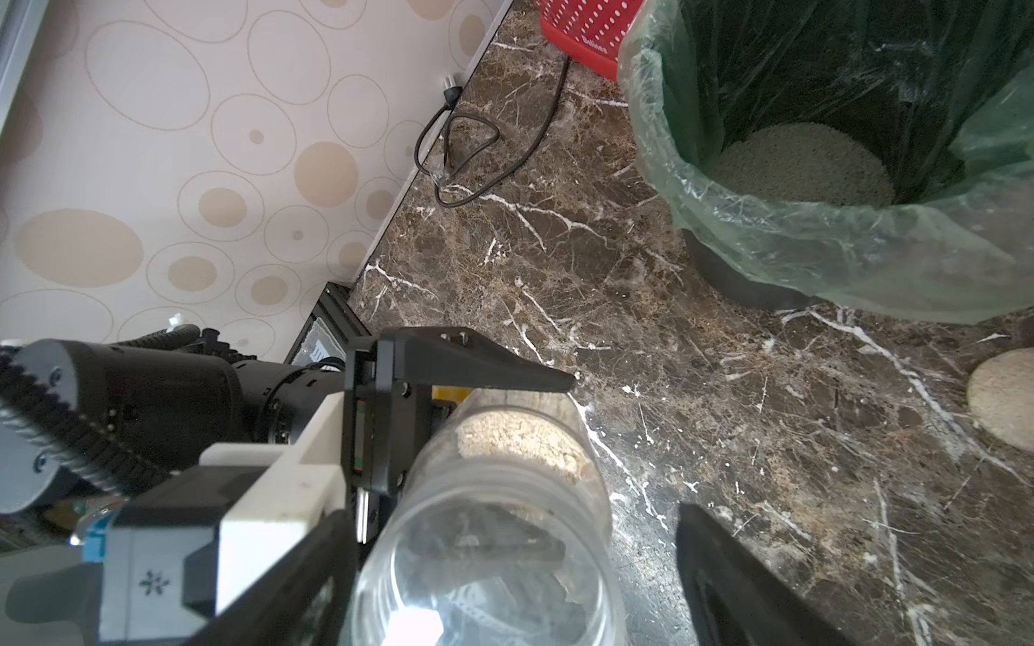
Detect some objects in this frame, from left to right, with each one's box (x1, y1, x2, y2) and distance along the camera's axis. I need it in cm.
beige round object: [197, 187, 247, 228], 53.9 cm
beige round object: [295, 142, 358, 208], 61.3 cm
beige round object: [459, 15, 486, 57], 65.1 cm
red plastic basket: [538, 0, 644, 80], 43.7 cm

